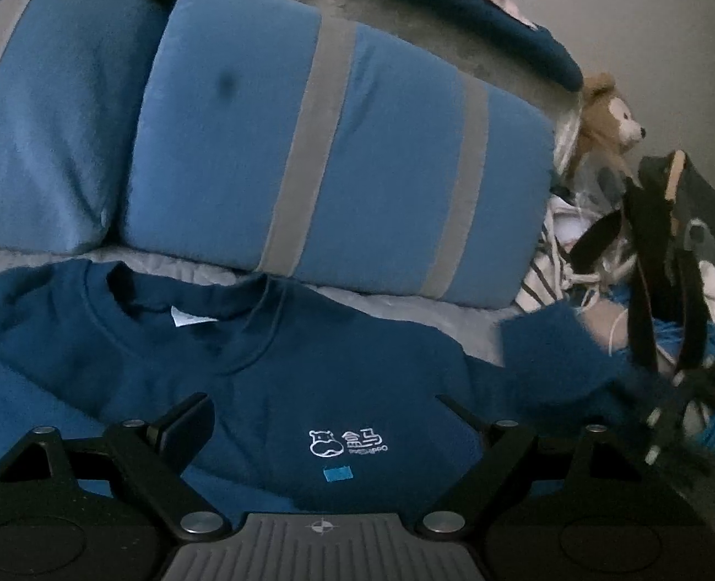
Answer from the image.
**In this image, which is closer: the small white logo near (x=351, y=440) or the surface at (x=406, y=159)?**
The nearer one is the small white logo near (x=351, y=440).

**quick q: the surface at (x=355, y=110) farther from cam than the surface at (x=85, y=157)?**
Yes

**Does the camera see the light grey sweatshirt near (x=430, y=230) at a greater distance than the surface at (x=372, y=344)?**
I can't see the light grey sweatshirt here.

**What depth does the camera see the dark blue sweatshirt near (x=270, y=380) at? Use meters.**
I'd say 0.312 meters.

**Quick check: how far is the surface at (x=242, y=47) from the surface at (x=92, y=183)? Use meters.**
Best guess: 0.204 meters.

